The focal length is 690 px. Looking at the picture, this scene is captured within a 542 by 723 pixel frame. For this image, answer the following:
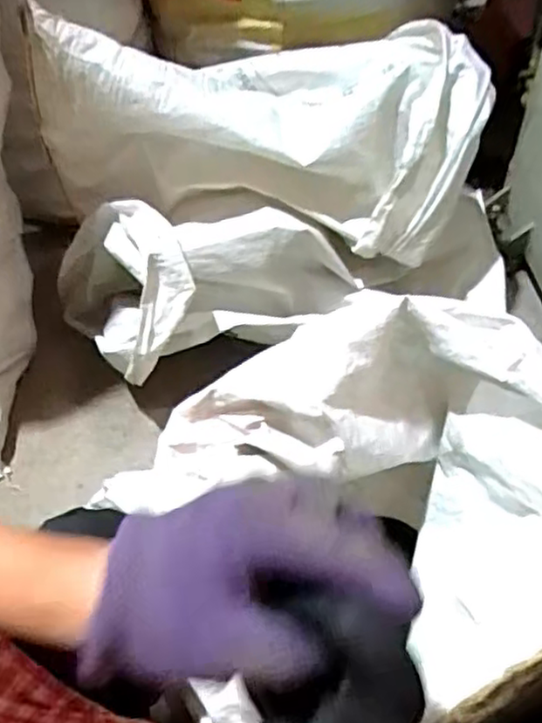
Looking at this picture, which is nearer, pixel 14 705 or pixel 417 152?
pixel 14 705

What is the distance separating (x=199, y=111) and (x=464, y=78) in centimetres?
33.7

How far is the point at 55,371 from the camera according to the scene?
1077mm

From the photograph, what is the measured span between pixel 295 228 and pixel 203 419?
0.469 meters

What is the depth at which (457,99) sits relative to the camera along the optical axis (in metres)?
0.898

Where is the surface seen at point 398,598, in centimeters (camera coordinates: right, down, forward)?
(4.9, 9.1, 26.8)

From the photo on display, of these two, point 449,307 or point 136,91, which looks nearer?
point 449,307

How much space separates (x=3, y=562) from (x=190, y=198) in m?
0.840

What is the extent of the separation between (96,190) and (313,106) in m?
0.367

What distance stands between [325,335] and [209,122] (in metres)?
0.464

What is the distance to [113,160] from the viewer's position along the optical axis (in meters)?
1.012

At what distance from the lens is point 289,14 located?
112.9 centimetres

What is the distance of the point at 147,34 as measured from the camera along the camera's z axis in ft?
3.852

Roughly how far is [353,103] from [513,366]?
0.532m

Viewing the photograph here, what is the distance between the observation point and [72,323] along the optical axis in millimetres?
1141

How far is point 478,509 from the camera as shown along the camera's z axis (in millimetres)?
648

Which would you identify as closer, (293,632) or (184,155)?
(293,632)

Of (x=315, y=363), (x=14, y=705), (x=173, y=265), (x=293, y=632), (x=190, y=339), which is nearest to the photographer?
(x=293, y=632)

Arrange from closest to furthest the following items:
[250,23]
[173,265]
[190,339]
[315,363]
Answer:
[315,363] < [173,265] < [190,339] < [250,23]

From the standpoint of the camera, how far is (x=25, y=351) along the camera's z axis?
41.97 inches

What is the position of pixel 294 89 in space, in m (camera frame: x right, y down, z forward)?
(0.032, -0.382, 0.982)

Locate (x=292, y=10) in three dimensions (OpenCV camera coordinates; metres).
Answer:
(0.033, -0.563, 1.122)

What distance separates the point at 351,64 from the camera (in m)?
0.968
